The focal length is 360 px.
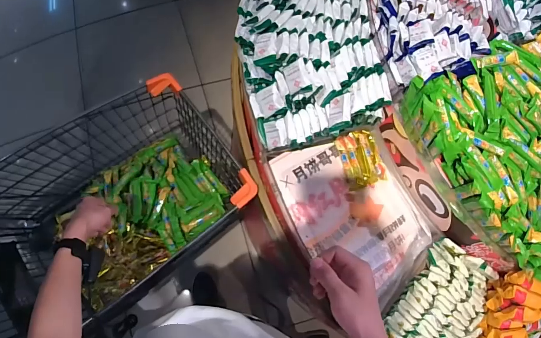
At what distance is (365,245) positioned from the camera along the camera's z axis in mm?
778

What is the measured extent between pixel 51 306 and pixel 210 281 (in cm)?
104.1

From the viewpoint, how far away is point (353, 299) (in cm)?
42.8

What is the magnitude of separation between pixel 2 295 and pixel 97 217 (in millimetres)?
414

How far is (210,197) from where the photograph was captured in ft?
3.389

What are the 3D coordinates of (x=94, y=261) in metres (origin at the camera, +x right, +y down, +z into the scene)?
(-0.308, 0.164, 0.571)

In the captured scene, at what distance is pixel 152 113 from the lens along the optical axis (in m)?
0.956

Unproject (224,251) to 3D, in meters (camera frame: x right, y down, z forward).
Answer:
(-0.191, 0.349, 1.501)

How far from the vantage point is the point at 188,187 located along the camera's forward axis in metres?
1.033

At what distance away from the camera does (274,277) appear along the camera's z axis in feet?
4.821

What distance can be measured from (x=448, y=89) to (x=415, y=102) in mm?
80

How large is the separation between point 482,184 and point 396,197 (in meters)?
0.247

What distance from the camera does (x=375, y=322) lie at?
0.424 metres

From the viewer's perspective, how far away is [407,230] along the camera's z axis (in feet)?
2.675

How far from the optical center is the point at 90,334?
1.158 meters

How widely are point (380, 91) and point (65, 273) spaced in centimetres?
67.3

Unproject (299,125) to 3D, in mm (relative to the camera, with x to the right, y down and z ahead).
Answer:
(60, -88, 731)

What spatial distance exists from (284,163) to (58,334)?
57.8 cm
